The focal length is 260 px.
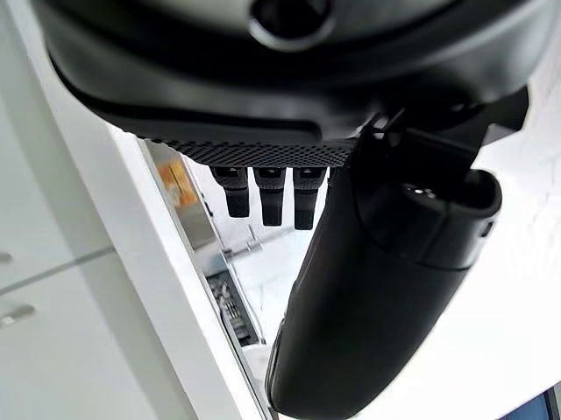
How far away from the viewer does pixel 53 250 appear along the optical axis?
10.98 inches

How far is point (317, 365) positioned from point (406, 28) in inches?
3.69

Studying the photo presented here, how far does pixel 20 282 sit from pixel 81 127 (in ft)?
0.568

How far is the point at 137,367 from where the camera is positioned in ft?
0.978

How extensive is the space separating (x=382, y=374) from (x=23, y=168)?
1.220 feet

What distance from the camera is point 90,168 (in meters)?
0.261

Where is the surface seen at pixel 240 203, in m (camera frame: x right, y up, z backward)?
(-0.031, 0.010, -0.160)

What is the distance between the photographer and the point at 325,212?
0.074 meters

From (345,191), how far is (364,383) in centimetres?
6.5

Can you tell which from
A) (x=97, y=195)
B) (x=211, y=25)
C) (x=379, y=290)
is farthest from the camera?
(x=97, y=195)

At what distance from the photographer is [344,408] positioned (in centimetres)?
9.6

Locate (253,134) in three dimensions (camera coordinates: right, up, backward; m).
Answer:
(-0.010, 0.021, -0.066)

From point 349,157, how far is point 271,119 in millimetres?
22

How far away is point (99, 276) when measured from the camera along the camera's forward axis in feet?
0.948

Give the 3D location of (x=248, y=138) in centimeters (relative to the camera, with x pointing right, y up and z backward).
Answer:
(-1.1, 2.1, -6.8)

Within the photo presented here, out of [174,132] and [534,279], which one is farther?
[534,279]

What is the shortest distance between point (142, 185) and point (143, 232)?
4.8 cm

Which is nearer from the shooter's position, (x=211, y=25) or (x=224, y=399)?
(x=211, y=25)

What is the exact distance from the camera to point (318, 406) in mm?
100

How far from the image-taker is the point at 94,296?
289mm

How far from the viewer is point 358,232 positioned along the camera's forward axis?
6.6cm

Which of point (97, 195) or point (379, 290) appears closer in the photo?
point (379, 290)

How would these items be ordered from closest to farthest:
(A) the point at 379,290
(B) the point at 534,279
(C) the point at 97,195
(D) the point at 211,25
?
(D) the point at 211,25
(A) the point at 379,290
(C) the point at 97,195
(B) the point at 534,279
